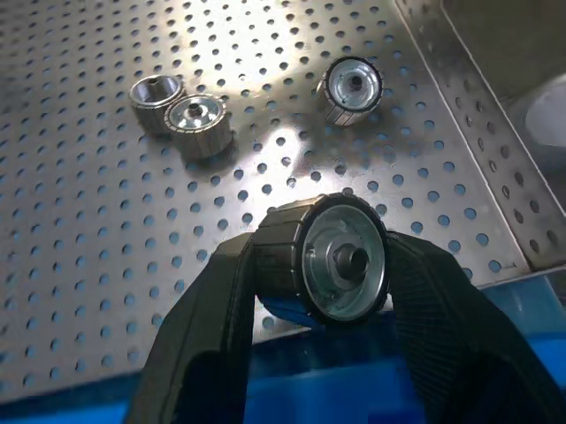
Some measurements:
[INFO] nearest to cam (the metal roller at (319, 246)|the faceted silver roller at (197, 123)): the metal roller
[INFO] the faceted silver roller at (197, 123) grip opening: 3.6 centimetres
